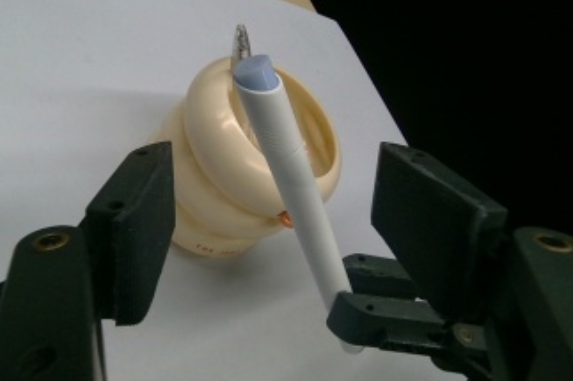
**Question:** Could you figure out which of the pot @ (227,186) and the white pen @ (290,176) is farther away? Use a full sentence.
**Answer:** In terms of distance to the camera, between the pot @ (227,186) and the white pen @ (290,176) the larger belongs to the pot.

